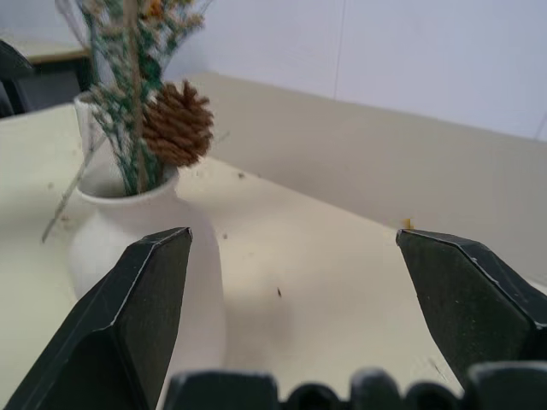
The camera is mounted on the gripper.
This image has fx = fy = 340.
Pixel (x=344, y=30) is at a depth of 0.67 meters.
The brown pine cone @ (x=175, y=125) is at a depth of 0.16 meters.
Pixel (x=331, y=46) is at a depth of 0.70 meters.
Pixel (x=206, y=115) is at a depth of 0.16 meters.
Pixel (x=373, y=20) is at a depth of 0.63 meters.
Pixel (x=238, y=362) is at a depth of 0.23 meters.
